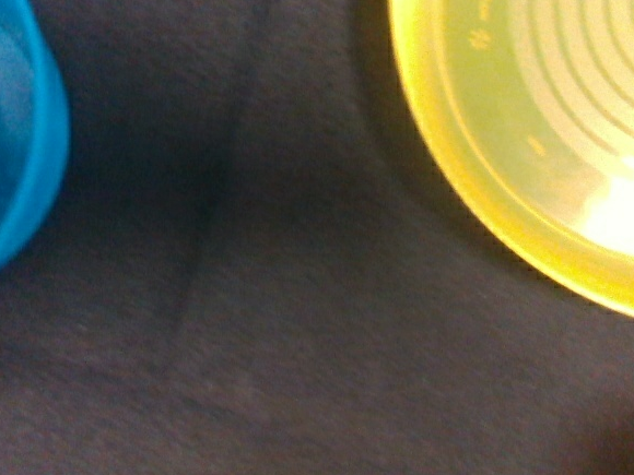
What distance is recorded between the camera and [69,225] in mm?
196

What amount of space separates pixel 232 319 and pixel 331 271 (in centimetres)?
3.3

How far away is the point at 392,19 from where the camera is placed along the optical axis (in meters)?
0.179

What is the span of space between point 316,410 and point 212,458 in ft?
0.110

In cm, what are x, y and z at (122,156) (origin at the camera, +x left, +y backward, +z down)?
(5.7, -19.6, -2.4)

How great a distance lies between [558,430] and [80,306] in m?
0.144

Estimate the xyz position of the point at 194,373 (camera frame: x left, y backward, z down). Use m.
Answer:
(0.036, -0.195, 0.040)

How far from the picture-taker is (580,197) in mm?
193

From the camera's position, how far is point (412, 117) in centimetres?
19.5

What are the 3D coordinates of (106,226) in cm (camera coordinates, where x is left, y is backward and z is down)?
(6.2, -19.6, -0.3)

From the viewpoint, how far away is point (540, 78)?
19.3 cm

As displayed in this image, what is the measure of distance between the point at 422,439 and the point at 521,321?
4.5 centimetres

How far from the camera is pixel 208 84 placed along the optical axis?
19.6 centimetres

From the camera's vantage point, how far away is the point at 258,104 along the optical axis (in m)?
0.196

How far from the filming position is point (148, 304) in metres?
0.196

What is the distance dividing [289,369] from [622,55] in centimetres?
13.2

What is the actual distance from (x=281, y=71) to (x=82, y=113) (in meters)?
0.060

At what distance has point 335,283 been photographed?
19.5cm
